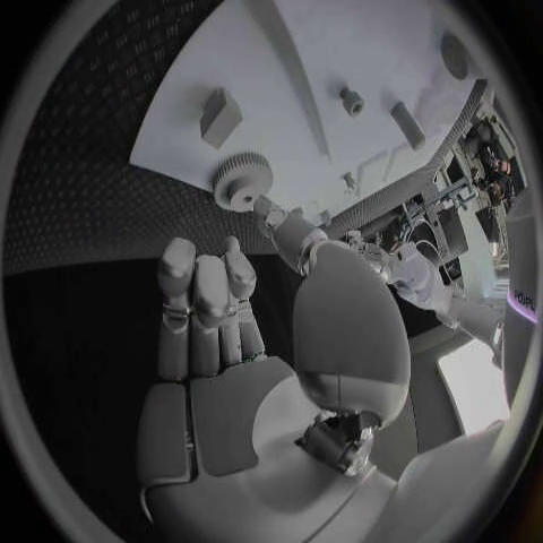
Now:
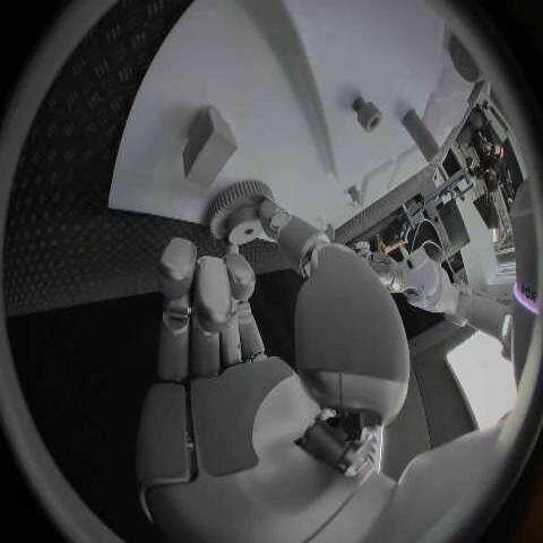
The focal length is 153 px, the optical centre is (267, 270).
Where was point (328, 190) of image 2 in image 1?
[324, 173]
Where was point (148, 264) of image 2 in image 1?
[155, 226]
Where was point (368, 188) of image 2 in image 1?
[363, 177]
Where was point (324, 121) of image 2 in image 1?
[315, 106]
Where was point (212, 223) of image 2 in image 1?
[216, 189]
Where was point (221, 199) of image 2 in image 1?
[226, 166]
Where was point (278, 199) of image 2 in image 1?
[277, 175]
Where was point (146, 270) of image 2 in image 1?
[152, 233]
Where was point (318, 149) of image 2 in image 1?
[313, 132]
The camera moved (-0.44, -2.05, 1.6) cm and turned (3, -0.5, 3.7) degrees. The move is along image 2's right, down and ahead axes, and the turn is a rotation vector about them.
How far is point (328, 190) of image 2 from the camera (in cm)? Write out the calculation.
Match in image 1: (324, 173)
Lens distortion: too large to triangulate
Depth: about 17.2 cm
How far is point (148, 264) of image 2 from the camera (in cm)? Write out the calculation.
Match in image 1: (155, 226)
Lens distortion: too large to triangulate
Depth: about 13.8 cm
